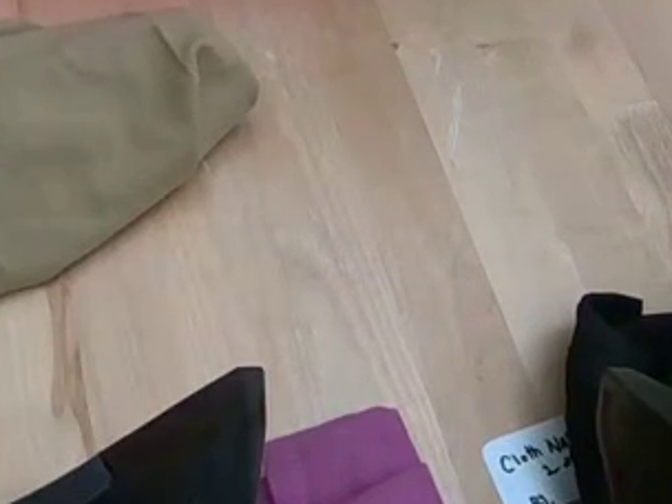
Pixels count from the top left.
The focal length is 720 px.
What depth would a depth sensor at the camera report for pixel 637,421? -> 8.9cm.
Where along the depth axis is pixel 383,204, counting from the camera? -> 35.6cm.
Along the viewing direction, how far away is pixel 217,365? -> 30.9cm.
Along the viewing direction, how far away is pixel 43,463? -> 28.4cm.
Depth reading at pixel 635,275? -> 35.2cm.
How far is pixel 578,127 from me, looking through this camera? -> 39.3cm.
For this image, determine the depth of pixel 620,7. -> 44.1cm.
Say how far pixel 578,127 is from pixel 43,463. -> 31.2cm.
